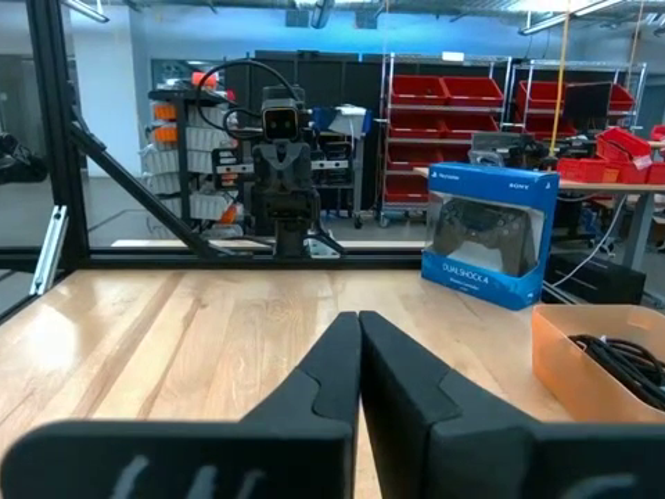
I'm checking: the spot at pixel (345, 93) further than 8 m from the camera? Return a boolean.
False
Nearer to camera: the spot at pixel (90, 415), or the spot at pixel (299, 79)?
spot at pixel (90, 415)
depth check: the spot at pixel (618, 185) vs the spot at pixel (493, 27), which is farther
spot at pixel (493, 27)
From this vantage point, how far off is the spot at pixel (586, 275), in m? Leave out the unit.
2.9
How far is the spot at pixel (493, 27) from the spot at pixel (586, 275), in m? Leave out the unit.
3.2
